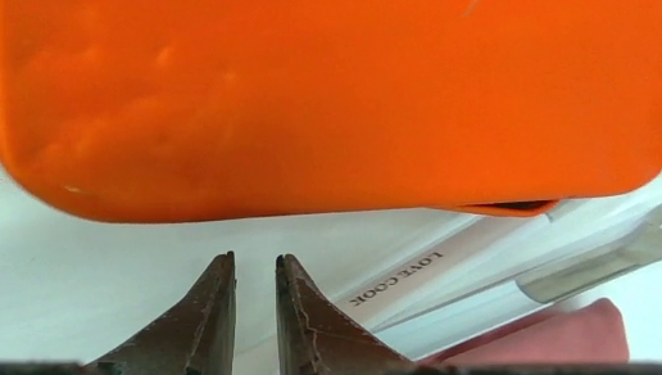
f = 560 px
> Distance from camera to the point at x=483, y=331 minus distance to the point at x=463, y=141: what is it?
Along the viewing axis, the point at x=483, y=331 lies beyond the point at x=463, y=141 by 10.0 cm.
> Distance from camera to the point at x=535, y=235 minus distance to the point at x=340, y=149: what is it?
Along the viewing axis, the point at x=535, y=235 lies beyond the point at x=340, y=149 by 14.3 cm.
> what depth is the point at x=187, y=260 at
The point at x=187, y=260 lies at roughly 17.8 cm from the camera.
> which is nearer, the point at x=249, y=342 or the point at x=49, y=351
Between the point at x=249, y=342 and the point at x=49, y=351, the one that comes first in depth is the point at x=49, y=351.
